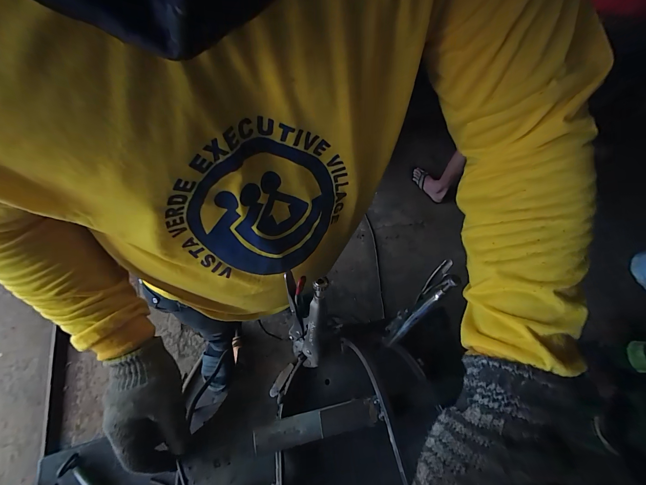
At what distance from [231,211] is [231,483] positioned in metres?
0.341

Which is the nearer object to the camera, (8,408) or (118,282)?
(118,282)

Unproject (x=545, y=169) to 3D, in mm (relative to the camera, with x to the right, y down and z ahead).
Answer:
(168, -55, 220)

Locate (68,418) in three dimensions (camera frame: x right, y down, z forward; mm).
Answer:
(-864, 597, 991)

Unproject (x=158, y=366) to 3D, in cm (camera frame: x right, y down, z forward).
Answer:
(-19.2, 14.5, 34.0)

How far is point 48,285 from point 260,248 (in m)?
0.219

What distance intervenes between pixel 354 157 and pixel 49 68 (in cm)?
20.1

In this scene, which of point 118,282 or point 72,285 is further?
point 118,282

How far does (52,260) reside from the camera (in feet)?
0.958

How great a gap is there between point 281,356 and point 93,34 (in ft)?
1.288

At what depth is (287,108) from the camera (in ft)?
0.667

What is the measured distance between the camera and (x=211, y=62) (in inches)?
6.57

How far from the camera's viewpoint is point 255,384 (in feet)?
1.306

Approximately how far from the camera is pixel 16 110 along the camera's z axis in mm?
144

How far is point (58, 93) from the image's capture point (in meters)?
0.145

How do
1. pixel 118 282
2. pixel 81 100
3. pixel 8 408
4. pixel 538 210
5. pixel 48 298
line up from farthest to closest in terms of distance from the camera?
pixel 8 408
pixel 118 282
pixel 48 298
pixel 538 210
pixel 81 100

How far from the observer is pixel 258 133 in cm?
21.8

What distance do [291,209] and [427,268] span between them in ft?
4.541

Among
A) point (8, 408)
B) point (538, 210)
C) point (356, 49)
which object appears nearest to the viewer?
point (356, 49)

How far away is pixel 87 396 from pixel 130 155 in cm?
126.3

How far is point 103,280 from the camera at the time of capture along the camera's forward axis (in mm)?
325

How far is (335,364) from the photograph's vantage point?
43.5 cm

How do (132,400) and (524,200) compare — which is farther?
(132,400)
